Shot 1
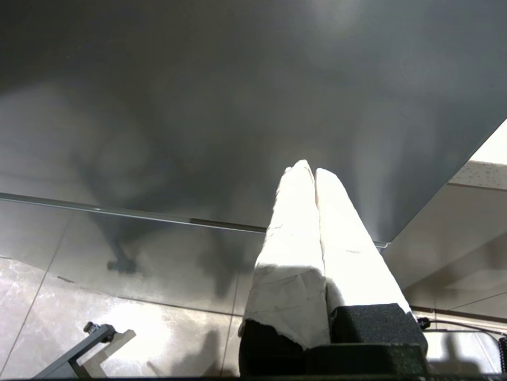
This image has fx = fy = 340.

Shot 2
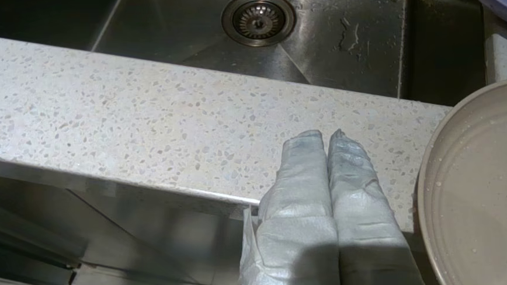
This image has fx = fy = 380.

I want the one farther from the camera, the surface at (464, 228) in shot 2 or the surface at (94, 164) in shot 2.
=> The surface at (94, 164) in shot 2, it's more distant.
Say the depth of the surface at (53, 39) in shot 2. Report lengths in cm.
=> Around 55.2 centimeters.
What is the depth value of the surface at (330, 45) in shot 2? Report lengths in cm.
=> Looks like 59.5 centimeters.
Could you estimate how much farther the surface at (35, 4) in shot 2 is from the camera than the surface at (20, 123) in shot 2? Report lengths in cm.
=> The surface at (35, 4) in shot 2 is 23.0 centimeters farther back.
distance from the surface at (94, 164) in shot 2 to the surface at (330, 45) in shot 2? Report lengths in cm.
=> Approximately 43.4 centimeters.
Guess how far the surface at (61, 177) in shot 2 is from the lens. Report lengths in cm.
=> Maybe 27.8 centimeters.
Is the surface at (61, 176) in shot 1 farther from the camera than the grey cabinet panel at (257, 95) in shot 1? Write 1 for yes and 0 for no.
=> 1
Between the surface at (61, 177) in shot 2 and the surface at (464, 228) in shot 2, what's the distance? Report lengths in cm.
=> Straight line: 27.9 centimeters.
